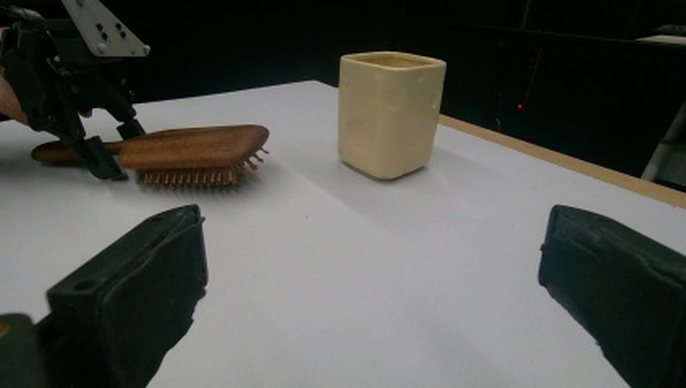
<question>How far is the cup @ [390, 113] from where the picture was taken? (in centimetres) Leave out the unit.</question>
<answer>31.4</answer>
<question>How wide does the hand have to open to take the cup @ [390, 113]? (in centimetres) Leave out the unit.</question>
<answer>9.7</answer>
<question>camera to the hairbrush @ [193, 152] distance pls
(in centimetres) Leave out the unit.</question>
<answer>30.3</answer>
